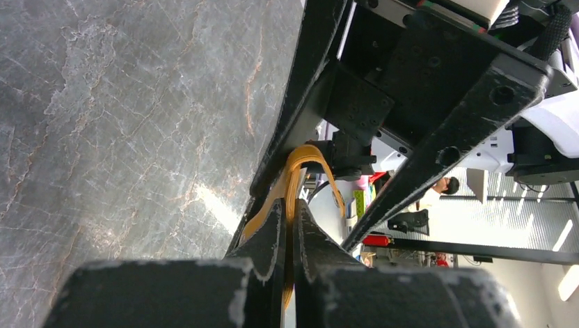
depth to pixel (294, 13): 591 mm
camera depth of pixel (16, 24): 202 mm
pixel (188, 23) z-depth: 340 mm
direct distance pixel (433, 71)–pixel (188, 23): 292 mm
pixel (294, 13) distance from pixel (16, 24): 479 mm
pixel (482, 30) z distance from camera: 126 mm
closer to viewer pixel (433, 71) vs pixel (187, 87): pixel (433, 71)
